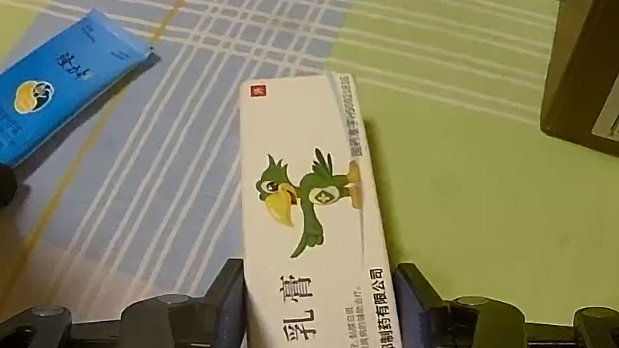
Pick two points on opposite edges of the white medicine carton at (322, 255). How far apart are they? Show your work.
Physical span ≈ 3.4 cm
Edges: (245, 262), (385, 251)
Apparent span = √((385 - 245)² + (262 - 251)²) = 140 px
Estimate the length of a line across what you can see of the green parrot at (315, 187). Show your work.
Physical span ≈ 2.6 cm
Edges: (270, 212), (357, 166)
Apparent span = √((357 - 270)² + (212 - 166)²) = 98 px
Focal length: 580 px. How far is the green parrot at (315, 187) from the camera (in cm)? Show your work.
Depth = focal length · physical span / apparent span = 580 · 2.6 / 98 = 15.4 cm
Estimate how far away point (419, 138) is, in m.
0.209
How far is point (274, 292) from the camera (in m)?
0.133
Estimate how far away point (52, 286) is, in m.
0.182
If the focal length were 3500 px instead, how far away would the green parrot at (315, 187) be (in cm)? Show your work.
Depth = focal length · physical span / apparent span = 3500 · 2.6 / 98 = 92.9 cm
